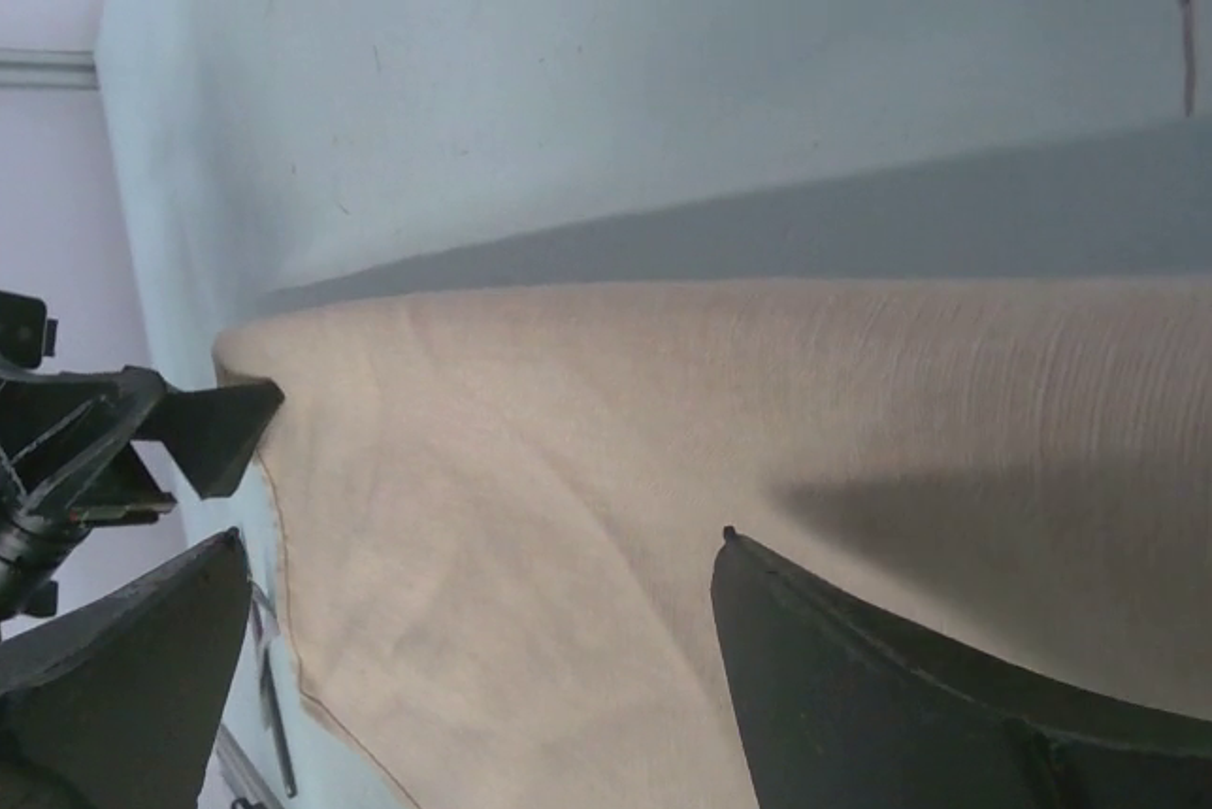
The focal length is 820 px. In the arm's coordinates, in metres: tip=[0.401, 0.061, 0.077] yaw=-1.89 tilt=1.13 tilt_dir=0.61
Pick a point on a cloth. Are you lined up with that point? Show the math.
Cloth: pixel (994, 444)
Where the gripper would land if it went straight down: (724, 484)
Gap right in the picture ≈ 0.054 m
Gap up in the picture ≈ 0.024 m
Picture right, in the arm's axes = (cos(yaw), sin(yaw)) = (cos(-1.89), sin(-1.89)) = (-0.314, -0.949)
Picture up, in the arm's axes = (-sin(yaw), cos(yaw)) = (0.949, -0.314)
Move = gap right · picture right + gap up · picture up = 0.054 · (-0.314, -0.949) + 0.024 · (0.949, -0.314) = (0.006, -0.059) m
Goal = tip + move = (0.401, 0.061) + (0.006, -0.059) = (0.407, 0.002) m
Length of the move = √(0.006² + (-0.059)²) = 0.059 m
Lined up (within 0.02 m)? 0.059 ≥ 0.02, so no
